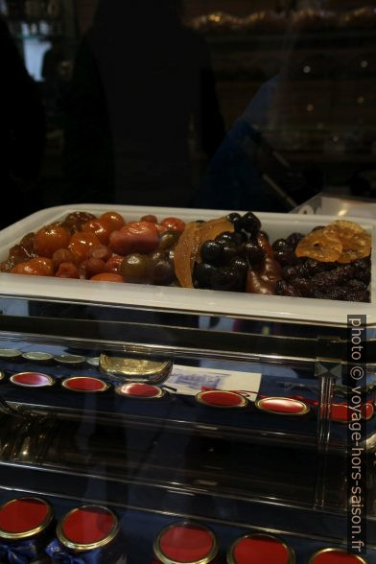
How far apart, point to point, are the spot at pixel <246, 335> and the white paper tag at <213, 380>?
around 6.9 centimeters
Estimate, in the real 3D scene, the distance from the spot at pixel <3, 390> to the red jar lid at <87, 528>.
around 17.0 centimeters
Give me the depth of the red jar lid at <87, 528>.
around 83.3 centimeters
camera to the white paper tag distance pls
around 80.5 centimeters
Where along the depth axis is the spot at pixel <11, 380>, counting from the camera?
around 89.2 centimeters
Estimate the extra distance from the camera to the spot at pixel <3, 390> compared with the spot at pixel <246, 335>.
around 15.2 centimeters
